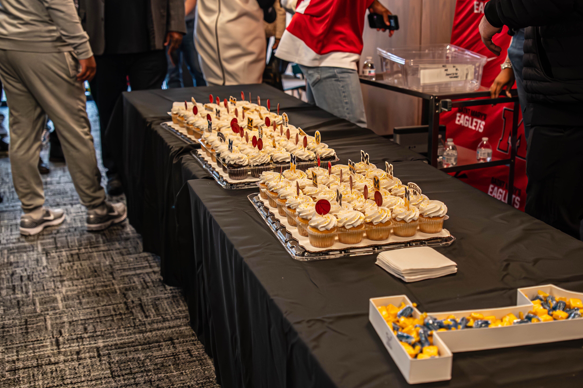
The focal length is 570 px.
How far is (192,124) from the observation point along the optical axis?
232 centimetres

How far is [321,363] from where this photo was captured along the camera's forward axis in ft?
2.87

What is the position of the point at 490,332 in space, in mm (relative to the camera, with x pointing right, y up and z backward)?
(312, -217, -867)

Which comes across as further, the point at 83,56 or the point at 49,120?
the point at 49,120

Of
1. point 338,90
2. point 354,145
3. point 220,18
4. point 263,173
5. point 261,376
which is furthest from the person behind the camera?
point 220,18

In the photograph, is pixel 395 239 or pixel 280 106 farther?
pixel 280 106

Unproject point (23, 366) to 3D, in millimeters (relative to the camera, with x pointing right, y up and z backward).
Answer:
(-976, -630, -2124)

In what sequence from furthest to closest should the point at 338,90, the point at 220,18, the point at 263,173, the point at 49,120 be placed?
the point at 49,120 > the point at 220,18 > the point at 338,90 > the point at 263,173

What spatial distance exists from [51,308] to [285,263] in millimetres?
1711

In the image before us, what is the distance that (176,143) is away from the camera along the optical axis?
2258 mm

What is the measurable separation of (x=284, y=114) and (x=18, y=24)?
1.53m

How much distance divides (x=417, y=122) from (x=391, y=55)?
121 centimetres

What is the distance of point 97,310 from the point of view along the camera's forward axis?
2.51 metres

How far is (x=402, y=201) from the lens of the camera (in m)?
1.35

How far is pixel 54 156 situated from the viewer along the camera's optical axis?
4.76 meters

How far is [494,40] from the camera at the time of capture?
130 inches

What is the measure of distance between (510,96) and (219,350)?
1933 millimetres

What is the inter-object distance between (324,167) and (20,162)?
2.04 m

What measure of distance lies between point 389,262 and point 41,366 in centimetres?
155

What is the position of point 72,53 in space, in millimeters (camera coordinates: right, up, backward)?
(-1124, 723, -3018)

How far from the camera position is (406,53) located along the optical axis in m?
3.20

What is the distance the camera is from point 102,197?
338 cm

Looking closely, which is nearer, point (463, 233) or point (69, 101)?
point (463, 233)
